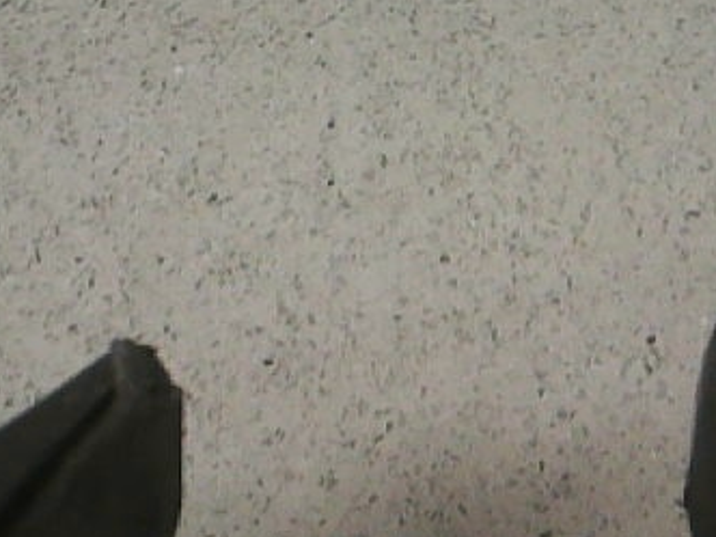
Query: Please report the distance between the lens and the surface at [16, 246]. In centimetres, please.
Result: about 30.3 centimetres
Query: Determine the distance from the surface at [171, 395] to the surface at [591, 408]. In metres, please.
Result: about 0.183 metres
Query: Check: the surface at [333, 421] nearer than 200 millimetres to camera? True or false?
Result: false
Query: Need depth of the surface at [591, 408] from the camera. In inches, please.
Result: about 10.8 inches
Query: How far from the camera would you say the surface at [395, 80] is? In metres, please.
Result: about 0.318 metres
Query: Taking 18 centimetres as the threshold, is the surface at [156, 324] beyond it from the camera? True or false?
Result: true
